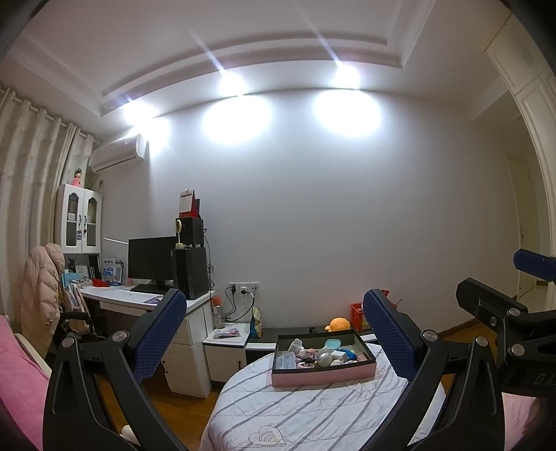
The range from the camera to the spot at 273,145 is 1.7 m.
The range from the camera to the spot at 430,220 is 1.5 m.
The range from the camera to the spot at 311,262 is 1.6 m.
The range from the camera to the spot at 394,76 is 1.4 m.
